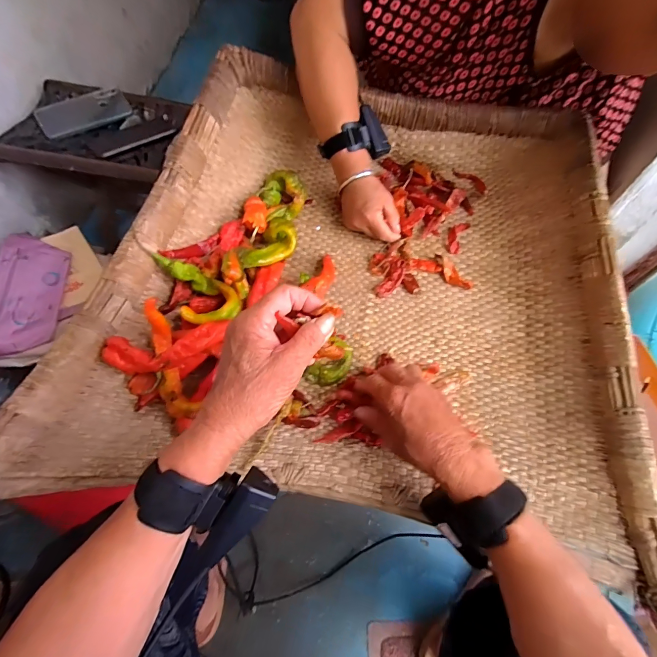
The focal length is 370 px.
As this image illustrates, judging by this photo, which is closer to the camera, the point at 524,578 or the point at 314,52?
the point at 524,578

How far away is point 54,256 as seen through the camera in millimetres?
748

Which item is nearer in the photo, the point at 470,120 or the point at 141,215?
the point at 141,215

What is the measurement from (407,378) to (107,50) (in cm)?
129.1

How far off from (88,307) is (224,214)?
0.740ft

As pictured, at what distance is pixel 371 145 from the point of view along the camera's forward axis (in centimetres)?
55.3

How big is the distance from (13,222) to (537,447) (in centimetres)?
106.1

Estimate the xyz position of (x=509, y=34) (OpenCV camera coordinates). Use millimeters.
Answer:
(246, -397, 486)

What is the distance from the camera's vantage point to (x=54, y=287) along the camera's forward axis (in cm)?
74.2

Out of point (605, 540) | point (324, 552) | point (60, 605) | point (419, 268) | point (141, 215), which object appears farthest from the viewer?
point (324, 552)

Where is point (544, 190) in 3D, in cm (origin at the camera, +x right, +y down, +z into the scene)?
(34.4, -21.9, 56.5)

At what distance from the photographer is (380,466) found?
0.401 m

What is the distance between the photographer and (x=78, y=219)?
0.984m

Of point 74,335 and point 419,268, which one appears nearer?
point 74,335

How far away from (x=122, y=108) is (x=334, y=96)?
0.520 m

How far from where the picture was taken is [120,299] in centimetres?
41.4

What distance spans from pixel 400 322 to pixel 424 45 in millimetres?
382

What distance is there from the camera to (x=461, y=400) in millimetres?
456

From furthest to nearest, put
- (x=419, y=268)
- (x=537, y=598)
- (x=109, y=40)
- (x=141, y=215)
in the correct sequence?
(x=109, y=40) > (x=419, y=268) > (x=141, y=215) > (x=537, y=598)

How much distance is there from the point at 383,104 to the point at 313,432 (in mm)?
498

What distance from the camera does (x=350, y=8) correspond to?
47.3cm

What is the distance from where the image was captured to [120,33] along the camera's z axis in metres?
1.109

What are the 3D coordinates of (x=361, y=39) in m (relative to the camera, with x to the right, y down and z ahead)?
(0.046, -0.389, 0.498)
